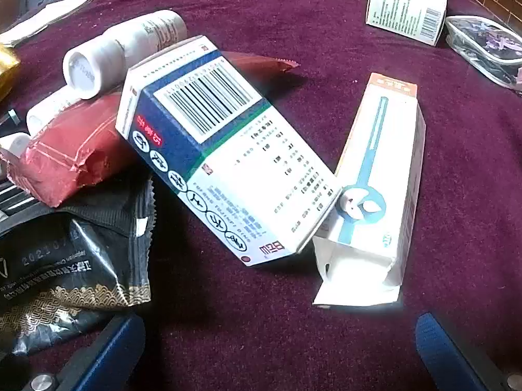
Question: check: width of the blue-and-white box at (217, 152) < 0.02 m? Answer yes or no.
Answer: No

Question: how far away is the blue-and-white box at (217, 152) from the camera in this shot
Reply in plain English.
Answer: Approximately 0.089 m.

